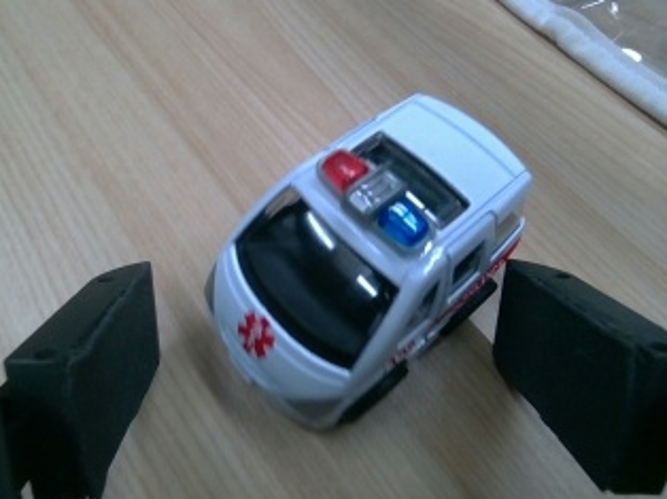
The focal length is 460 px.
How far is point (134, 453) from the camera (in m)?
0.096
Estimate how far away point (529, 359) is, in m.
0.079
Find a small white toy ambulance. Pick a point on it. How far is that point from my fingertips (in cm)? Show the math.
Where the fingertips would meet: pixel (324, 281), depth ≈ 11.2 cm
Small white toy ambulance: pixel (374, 260), depth ≈ 8.2 cm
Ahead = object depth - fingertip depth = 8.2 - 11.2 = -3.0 cm
Right of the fingertips ≈ 0.7 cm
Down from the fingertips ≈ -0.6 cm
Distance = √(ahead² + right² + down²) = √((-3.0)² + 0.7² + (-0.6)²) = 3.1 cm
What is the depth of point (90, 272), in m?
0.115
